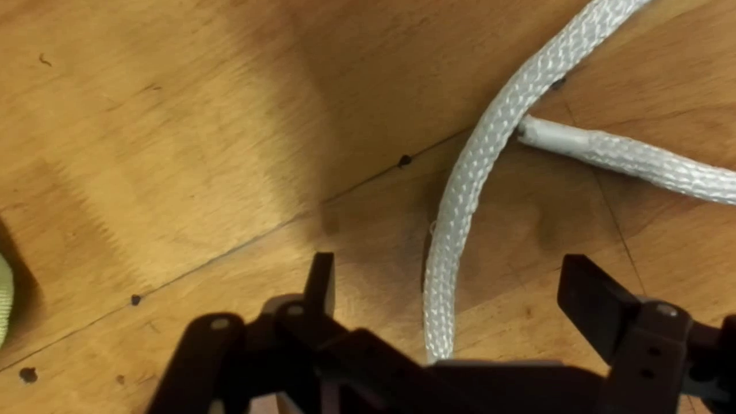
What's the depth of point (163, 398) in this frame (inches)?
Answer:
3 inches.
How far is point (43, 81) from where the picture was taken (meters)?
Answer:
0.18 meters.
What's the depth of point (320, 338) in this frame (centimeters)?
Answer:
10 centimeters.
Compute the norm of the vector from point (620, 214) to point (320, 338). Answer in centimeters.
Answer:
15 centimeters.
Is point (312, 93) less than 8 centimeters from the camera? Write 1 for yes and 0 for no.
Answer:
0
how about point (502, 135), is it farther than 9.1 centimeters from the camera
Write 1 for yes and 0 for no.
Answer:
1
